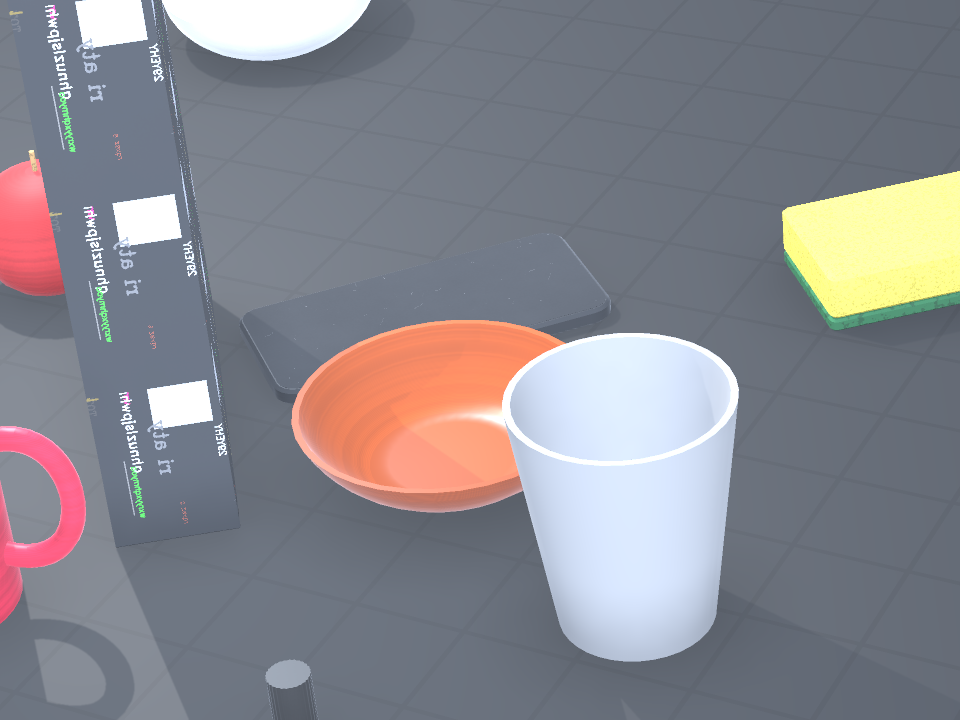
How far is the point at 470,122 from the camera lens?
1.534 m

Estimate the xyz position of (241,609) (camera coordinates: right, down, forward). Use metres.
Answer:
(-0.096, 0.101, 1.207)

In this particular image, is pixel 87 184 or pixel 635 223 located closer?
pixel 87 184

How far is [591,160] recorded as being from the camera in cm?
148.9

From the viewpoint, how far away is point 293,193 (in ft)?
4.886

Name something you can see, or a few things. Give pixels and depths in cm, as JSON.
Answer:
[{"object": "bowl", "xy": [419, 414], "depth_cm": 130.4}]

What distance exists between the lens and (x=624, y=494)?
3.603 feet

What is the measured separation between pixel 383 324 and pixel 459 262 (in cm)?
6.0

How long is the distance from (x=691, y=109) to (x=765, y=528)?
36.2 centimetres

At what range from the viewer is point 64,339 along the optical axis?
1.394 m

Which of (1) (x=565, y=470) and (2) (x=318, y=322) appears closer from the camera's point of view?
(1) (x=565, y=470)

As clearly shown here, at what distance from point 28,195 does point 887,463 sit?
424 mm

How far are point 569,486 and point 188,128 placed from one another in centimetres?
51.9

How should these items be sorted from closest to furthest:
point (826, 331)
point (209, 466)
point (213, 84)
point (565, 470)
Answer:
1. point (565, 470)
2. point (209, 466)
3. point (826, 331)
4. point (213, 84)

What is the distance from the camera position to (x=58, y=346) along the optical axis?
1.389 m

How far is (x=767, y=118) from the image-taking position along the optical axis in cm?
150.8

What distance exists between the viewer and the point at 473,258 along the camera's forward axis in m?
1.404

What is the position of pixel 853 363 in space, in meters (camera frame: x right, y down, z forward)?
(0.164, 0.002, 1.315)
